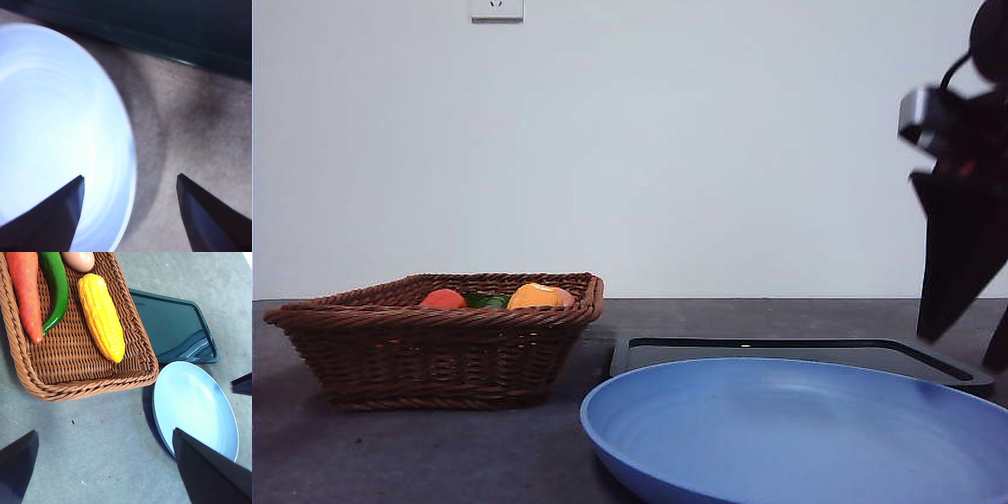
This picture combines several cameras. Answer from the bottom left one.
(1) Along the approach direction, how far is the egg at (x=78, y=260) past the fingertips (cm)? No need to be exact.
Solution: Roughly 32 centimeters
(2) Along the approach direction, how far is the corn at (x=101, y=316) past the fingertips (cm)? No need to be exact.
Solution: Roughly 25 centimeters
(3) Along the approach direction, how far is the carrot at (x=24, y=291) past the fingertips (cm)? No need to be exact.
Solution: Roughly 22 centimeters
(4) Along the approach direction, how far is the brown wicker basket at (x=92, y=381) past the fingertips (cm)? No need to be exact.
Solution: Roughly 17 centimeters
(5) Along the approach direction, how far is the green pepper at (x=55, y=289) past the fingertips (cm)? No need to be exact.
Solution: Roughly 26 centimeters
